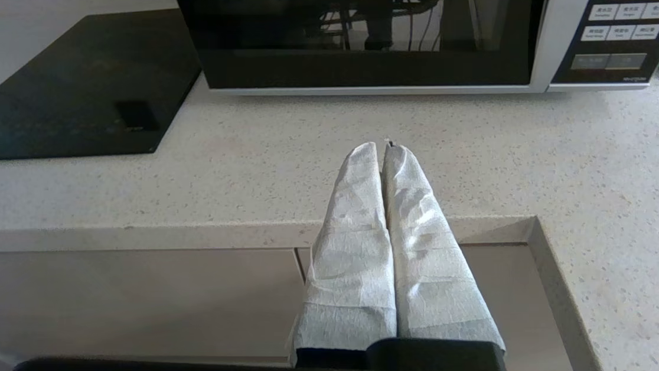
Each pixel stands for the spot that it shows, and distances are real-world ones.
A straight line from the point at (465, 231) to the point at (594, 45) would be 24 centimeters long.
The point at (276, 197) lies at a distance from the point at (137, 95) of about 29 centimeters.
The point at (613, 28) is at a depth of 36 centimeters.
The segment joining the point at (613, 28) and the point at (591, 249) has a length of 22 centimeters.
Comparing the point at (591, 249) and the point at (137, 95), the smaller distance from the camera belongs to the point at (591, 249).
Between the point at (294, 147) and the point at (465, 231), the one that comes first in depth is the point at (465, 231).
